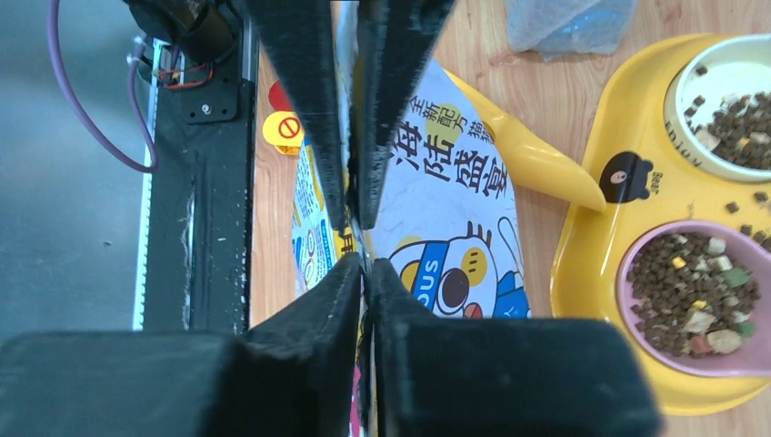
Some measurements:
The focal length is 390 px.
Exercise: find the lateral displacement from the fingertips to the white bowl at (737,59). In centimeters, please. right: 33.5 cm
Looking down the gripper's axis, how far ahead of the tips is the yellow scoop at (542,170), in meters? 0.175 m
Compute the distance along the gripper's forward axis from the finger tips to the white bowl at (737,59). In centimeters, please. 26.1 cm
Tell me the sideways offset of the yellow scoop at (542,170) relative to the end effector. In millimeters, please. right: 150 mm
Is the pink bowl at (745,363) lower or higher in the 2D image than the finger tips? lower
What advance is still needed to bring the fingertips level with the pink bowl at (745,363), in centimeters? 2.8 cm
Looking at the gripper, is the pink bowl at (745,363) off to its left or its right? right
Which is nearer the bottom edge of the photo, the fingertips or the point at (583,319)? the point at (583,319)
